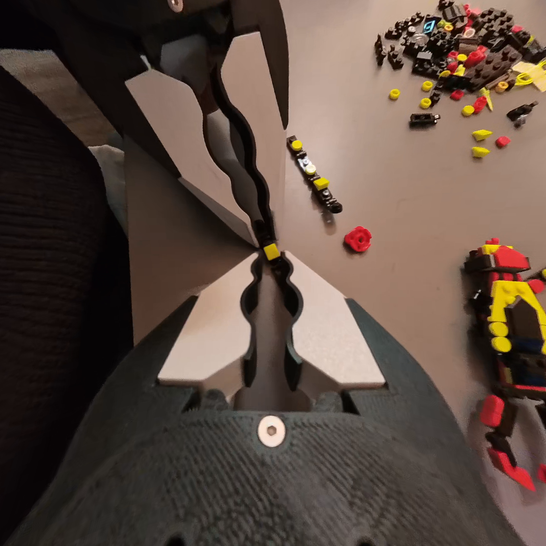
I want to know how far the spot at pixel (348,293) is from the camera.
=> 6.0 inches.
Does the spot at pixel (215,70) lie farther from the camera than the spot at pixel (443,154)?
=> No.
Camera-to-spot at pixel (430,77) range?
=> 8.0 inches.
